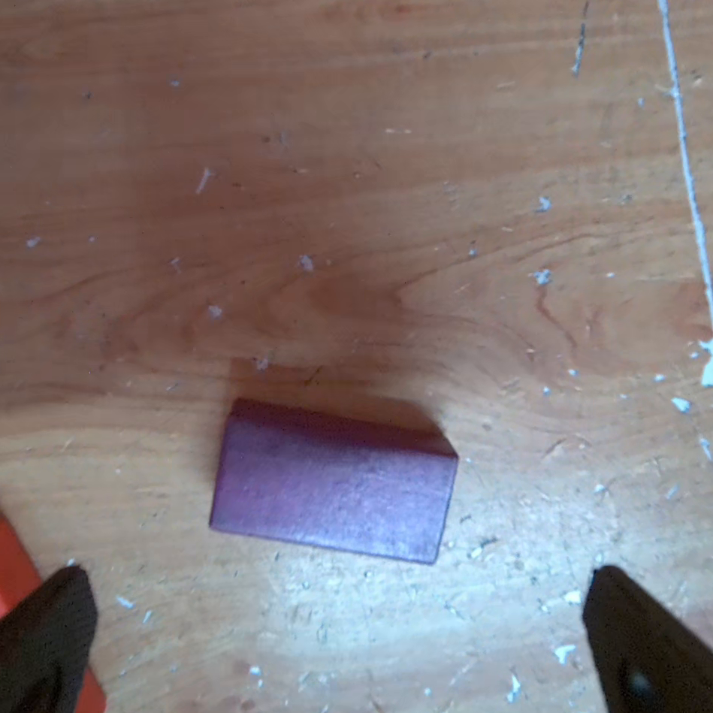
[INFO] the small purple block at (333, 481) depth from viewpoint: 13 cm
